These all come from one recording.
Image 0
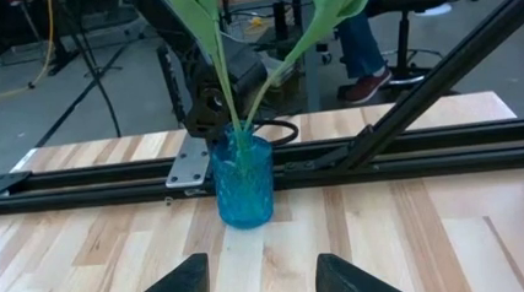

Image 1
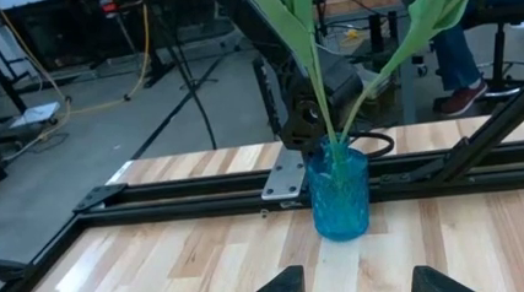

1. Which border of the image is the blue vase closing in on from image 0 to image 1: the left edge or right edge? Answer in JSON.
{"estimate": "right edge"}
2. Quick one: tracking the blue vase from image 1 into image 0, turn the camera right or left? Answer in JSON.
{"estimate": "left"}
